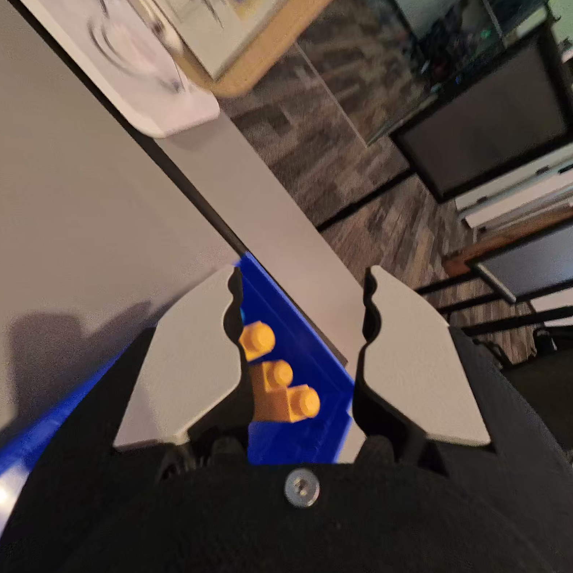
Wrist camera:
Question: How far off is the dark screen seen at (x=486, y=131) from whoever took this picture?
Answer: The dark screen seen at (x=486, y=131) sits about 23.9 in away.

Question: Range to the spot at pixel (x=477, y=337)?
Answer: Estimated at 107.7 in.

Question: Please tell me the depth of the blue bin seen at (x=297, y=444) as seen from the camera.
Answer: Roughly 13.1 in from the viewpoint.

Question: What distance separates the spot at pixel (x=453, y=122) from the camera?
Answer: I'd say 24.2 in.

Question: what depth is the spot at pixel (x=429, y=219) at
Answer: It's 116.3 in away.

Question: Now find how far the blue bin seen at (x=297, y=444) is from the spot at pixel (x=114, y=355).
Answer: Approximately 8.4 in.

